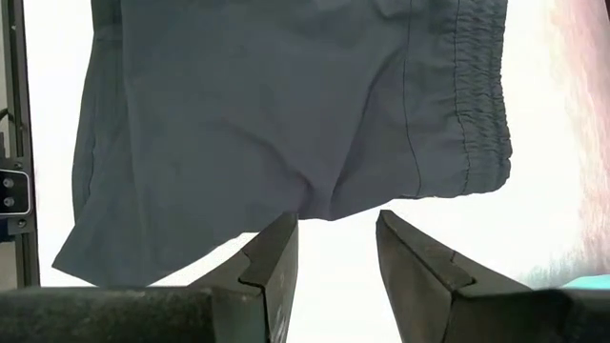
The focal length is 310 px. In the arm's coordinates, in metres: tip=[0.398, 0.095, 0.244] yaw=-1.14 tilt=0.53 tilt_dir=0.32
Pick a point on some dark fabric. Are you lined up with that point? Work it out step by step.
Dark fabric: pixel (312, 108)
Spot straight below the gripper: (303, 224)
Gap right in the picture ≈ 0.008 m
Gap up in the picture ≈ 0.128 m
Picture right, in the arm's axes = (cos(yaw), sin(yaw)) = (cos(-1.14), sin(-1.14)) = (0.418, -0.909)
Picture up, in the arm's axes = (-sin(yaw), cos(yaw)) = (0.909, 0.418)
Move = gap right · picture right + gap up · picture up = 0.008 · (0.418, -0.909) + 0.128 · (0.909, 0.418) = (0.120, 0.046) m
Target = tip + move = (0.398, 0.095) + (0.120, 0.046) = (0.518, 0.141) m
Distance to move = √(0.120² + 0.046²) = 0.129 m
Lined up (within 0.02 m)? 0.129 ≥ 0.02, so no
